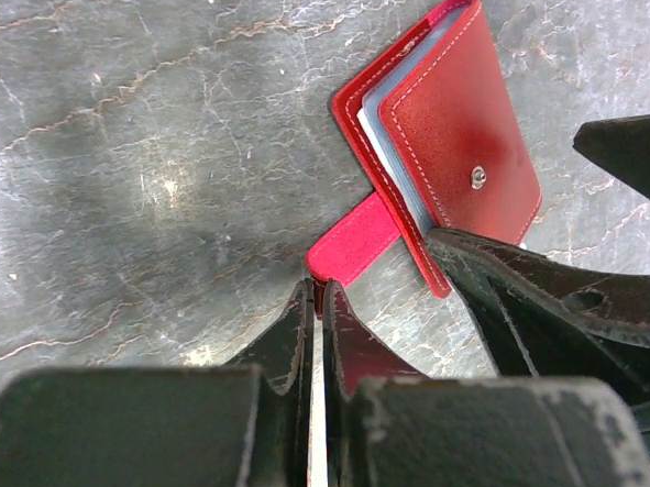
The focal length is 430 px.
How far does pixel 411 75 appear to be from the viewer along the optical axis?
5.69 inches

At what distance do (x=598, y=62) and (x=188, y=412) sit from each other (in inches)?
11.77

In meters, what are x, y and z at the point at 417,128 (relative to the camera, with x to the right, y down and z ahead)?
(0.032, -0.040, 0.148)

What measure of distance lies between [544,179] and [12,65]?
241 millimetres

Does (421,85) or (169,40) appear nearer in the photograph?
(169,40)

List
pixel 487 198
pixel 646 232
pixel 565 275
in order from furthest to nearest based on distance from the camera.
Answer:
pixel 646 232
pixel 487 198
pixel 565 275

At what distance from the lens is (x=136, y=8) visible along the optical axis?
112 millimetres

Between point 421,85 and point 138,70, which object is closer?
point 138,70

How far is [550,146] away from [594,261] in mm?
107

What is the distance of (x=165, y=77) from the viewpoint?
12.0cm

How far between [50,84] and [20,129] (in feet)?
0.043

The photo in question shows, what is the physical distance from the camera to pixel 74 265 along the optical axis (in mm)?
116

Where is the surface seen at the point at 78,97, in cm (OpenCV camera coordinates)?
(-6.3, -3.8, 10.9)

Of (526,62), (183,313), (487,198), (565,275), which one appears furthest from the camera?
(526,62)

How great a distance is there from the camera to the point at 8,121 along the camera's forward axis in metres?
0.102

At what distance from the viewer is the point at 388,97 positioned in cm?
14.1

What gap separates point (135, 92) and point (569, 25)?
22.3cm

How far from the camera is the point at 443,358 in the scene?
0.717 feet

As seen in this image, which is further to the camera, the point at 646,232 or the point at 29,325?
the point at 646,232

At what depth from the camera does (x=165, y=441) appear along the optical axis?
31mm

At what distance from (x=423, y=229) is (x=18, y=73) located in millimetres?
137

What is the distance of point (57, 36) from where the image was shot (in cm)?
10.4

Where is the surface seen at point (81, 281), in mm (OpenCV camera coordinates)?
(-67, 11, 118)
